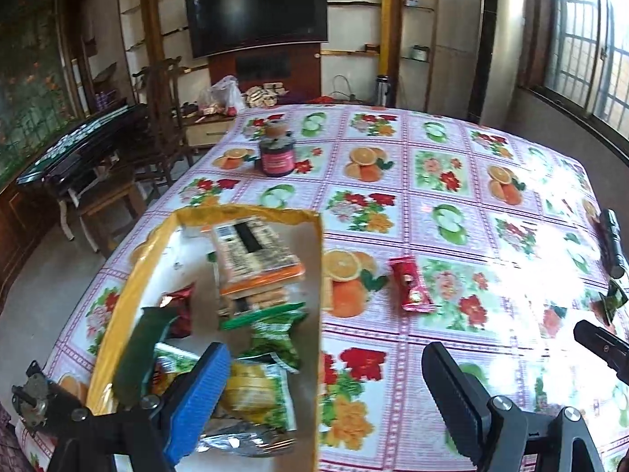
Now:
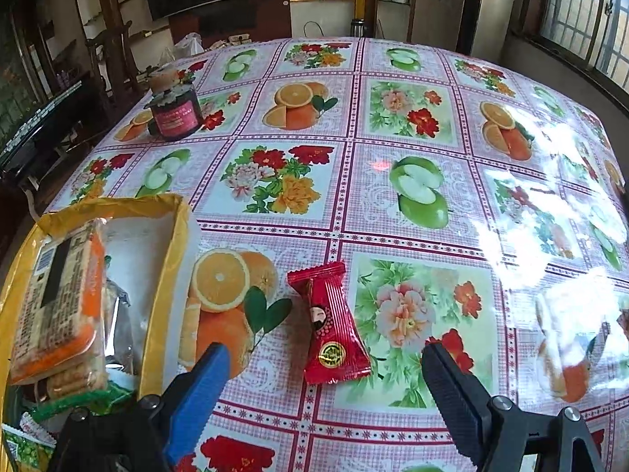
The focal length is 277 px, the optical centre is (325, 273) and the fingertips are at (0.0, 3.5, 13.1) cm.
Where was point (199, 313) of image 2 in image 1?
[331, 282]
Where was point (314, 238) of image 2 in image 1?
[394, 246]
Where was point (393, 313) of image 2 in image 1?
[442, 284]
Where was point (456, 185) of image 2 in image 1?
[471, 222]
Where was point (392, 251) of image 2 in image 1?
[438, 255]
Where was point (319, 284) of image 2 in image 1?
[406, 264]
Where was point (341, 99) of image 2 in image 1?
[396, 162]
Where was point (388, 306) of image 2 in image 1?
[439, 281]
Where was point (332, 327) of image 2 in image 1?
[416, 284]
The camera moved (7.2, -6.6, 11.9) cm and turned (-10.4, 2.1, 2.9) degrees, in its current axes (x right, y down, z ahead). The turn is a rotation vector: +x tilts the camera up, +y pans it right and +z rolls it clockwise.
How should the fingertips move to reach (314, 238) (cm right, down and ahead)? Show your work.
Match in image 1: (394, 246)
Lens distortion: small
Corrected for the turn = (394, 246) rotated by (10.4, -2.1, -2.9) degrees = (383, 191)
Shift in x = 383 - 314 = 69 px
Pixels from centre = 383 - 325 = 58 px
Depth = (focal length × move right - pixels from centre × move ahead) / shift = (277 × 7.2 - 58 × 11.9) / 69 = (1994.4 - 690.2) / 69 = 1304.2 / 69 = 18.9 cm
Right of the camera = (x - centre x) × depth / focal length = (314 - 325) × 18.9 / 277 = -0.8 cm
Down from the camera = (y - centre y) × depth / focal length = (238 - 273) × 18.9 / 277 = -2.4 cm
Offset = (right, down, depth) - fingertips = (-0.8, -2.4, 18.9) - (0.0, 3.5, 13.1) = (-0.8, -5.9, 5.8) cm
Between the fingers? no
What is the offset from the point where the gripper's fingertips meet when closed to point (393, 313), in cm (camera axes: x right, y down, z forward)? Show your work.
Match in image 1: (442, 284)
Lens distortion: small
Corrected for the turn = (442, 284) rotated by (10.4, -2.1, -2.9) degrees = (431, 228)
Shift in y = 228 - 313 = -85 px
Pixels from centre = 228 - 273 = -45 px
Depth = (focal length × move down - pixels from centre × move ahead) / shift = (277 × (-6.6) - (-45) × 11.9) / (-85) = (-1828.2 - (-535.5)) / (-85) = -1292.7 / (-85) = 15.2 cm
Right of the camera ≈ 3.9 cm
Down from the camera ≈ 2.2 cm
Offset = (right, down, depth) - fingertips = (3.9, 2.2, 15.2) - (0.0, 3.5, 13.1) = (3.9, -1.3, 2.1) cm
Between the fingers? no
